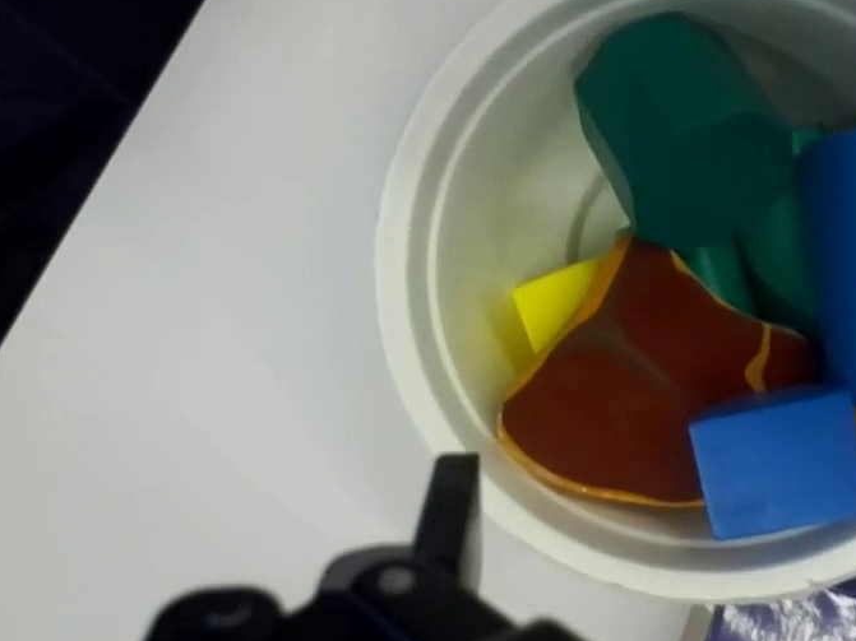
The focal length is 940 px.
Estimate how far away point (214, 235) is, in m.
0.291
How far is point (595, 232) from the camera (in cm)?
26.8
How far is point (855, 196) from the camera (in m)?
0.214
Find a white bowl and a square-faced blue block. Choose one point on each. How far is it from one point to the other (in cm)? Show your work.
White bowl: at (407, 241), depth ≈ 22.1 cm
Square-faced blue block: at (782, 465), depth ≈ 22.3 cm
Gap in the image plane ≈ 10.4 cm
Depth gap = 22.3 − 22.1 = 0.2 cm
Total distance = √(gap in the image plane² + depth gap²) = √(10.4² + 0.2²) = 10.4 cm
